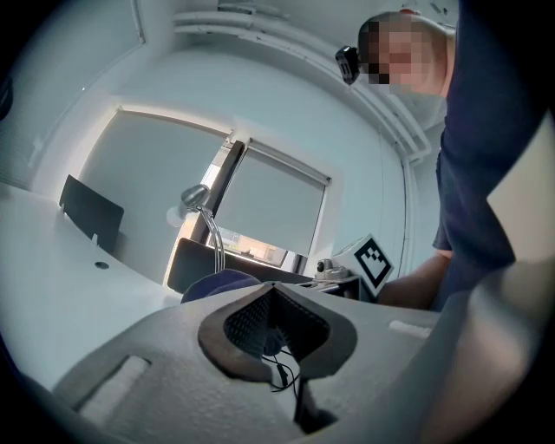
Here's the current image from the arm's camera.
(1) What distance is the spot at pixel column 259, row 245 from the camera at? Report lengths in cm. A rough figure will do.
Solution: About 113 centimeters.
(2) Which is more close to camera, the spot at pixel column 179, row 280 or the spot at pixel column 248, row 154?
Solution: The spot at pixel column 179, row 280 is closer to the camera.
(3) What distance separates the spot at pixel column 387, row 223 from the camera? Report lengths in cm. A rough figure will do.
Solution: Roughly 99 centimeters from the viewpoint.
(4) More than 44 centimeters between the camera and the spot at pixel column 359, row 224?
Solution: yes
